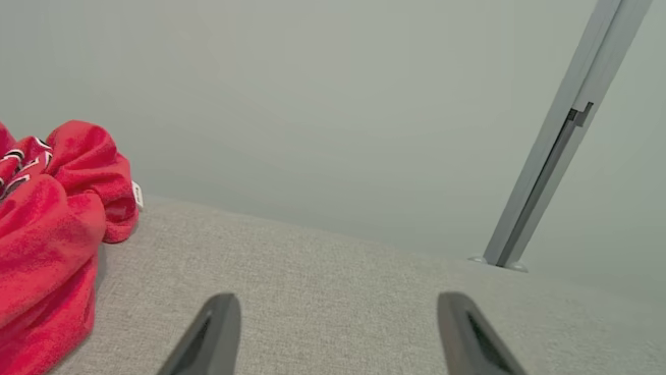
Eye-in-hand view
Prompt: Give me the range from the camera to the post at (585, 96). Measure in centimetres. Number only.
Response: 70.7

Prompt: Distance of the surface at (2, 324) from the lens (centimetres)? Number only.
Response: 21.3

Prompt: how far away is the surface at (2, 324) from the post at (585, 96)
Measure in centimetres. Number only.
Response: 72.7

Prompt: What's the camera depth reading for the surface at (291, 101) (centimetres)? Number only.
Response: 70.3

Prompt: Seen from the camera, which is farther off, the surface at (573, 57) or the surface at (283, 239)?
Response: surface at (573, 57)

